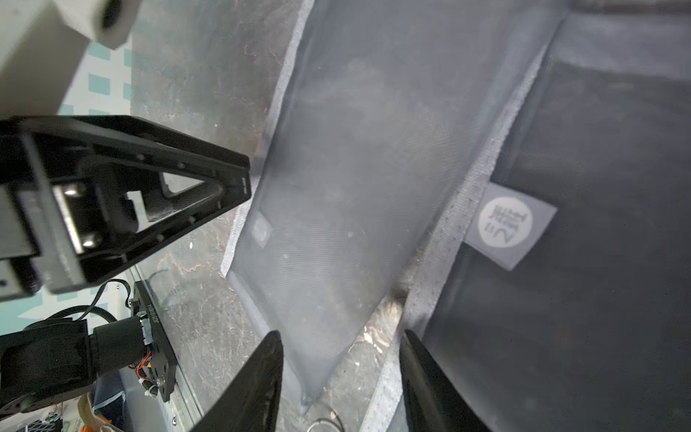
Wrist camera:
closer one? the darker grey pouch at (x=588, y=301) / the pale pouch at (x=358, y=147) darker grey pouch
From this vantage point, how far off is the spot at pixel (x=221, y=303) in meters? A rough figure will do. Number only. 0.23
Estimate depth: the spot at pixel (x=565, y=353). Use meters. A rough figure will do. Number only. 0.08
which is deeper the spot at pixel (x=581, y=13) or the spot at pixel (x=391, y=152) spot at pixel (x=391, y=152)
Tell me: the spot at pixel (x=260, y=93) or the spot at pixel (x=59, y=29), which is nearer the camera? spot at pixel (x=59, y=29)
